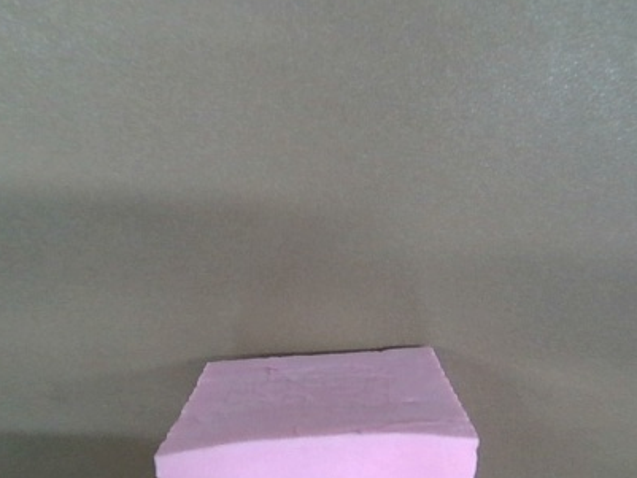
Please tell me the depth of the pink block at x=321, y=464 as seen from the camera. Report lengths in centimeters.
Roughly 11.3 centimeters from the viewpoint.
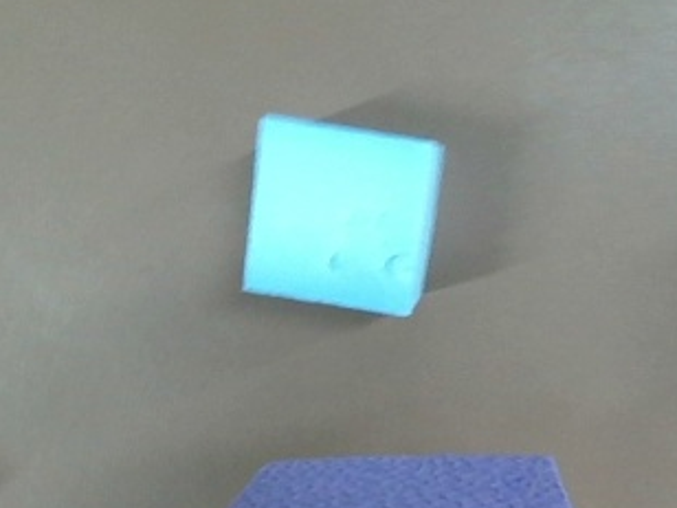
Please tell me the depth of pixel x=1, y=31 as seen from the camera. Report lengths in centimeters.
Roughly 37.6 centimeters from the viewpoint.
